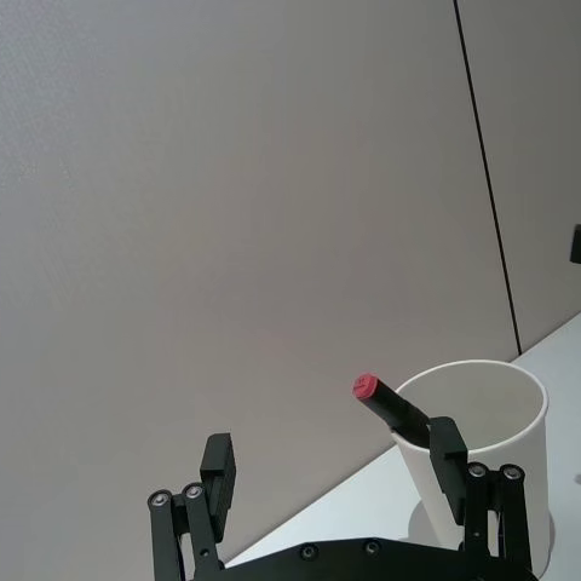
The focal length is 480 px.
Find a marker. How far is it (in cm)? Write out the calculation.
Position in the image: (392, 408)
Endpoints: (385, 421), (403, 398)
Size in the image = sqrt((403 - 385)^2 + (421 - 398)^2) = 29 px
Actual size ≈ 1.6 cm
Distance = focal length * actual size / size in the image = 480 * 1.6 / 29 = 26.5 cm
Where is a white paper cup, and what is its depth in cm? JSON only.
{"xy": [495, 400], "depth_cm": 29.8}
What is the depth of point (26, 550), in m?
0.289
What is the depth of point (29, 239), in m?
0.274
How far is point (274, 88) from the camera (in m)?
0.336
